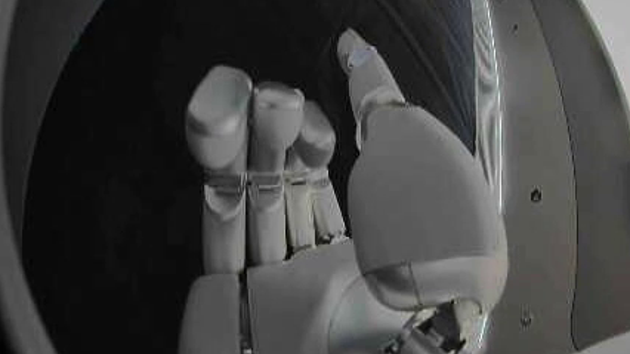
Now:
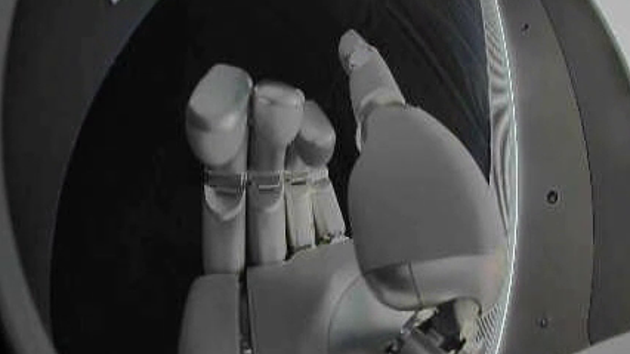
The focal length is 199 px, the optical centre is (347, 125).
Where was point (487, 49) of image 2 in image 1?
[475, 48]
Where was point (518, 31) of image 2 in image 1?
[507, 32]
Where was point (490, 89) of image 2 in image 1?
[477, 88]
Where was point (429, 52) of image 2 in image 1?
[417, 46]
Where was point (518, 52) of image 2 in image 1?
[506, 53]
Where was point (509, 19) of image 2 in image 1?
[499, 20]
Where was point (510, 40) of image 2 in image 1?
[499, 40]
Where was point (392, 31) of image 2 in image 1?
[379, 22]
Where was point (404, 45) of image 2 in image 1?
[391, 37]
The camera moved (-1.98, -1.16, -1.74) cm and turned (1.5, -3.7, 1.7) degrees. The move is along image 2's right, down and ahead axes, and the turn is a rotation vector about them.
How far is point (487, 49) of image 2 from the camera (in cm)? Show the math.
Match in image 1: (475, 48)
Lens distortion: too large to triangulate
Depth by eye ≈ 194.9 cm
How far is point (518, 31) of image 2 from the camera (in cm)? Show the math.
Match in image 1: (507, 32)
Lens distortion: too large to triangulate
Depth by eye ≈ 175.7 cm
